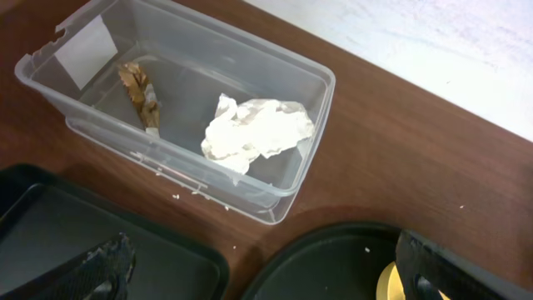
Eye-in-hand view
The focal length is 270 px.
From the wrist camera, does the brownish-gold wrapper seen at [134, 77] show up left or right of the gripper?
Left
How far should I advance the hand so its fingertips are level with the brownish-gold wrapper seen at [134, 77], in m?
0.323 metres
